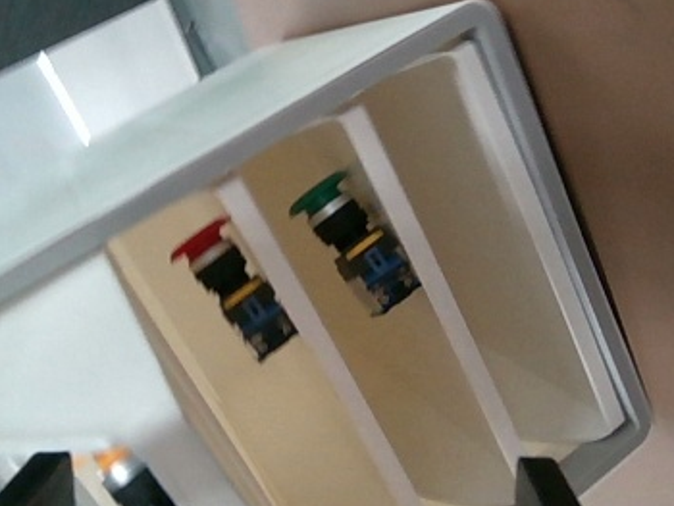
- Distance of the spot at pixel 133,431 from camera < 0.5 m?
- yes
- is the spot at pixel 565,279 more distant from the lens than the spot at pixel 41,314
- yes
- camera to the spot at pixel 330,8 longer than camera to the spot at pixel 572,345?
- yes
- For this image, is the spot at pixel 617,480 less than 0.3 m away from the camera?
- no
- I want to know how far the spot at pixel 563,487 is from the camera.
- 0.138 m
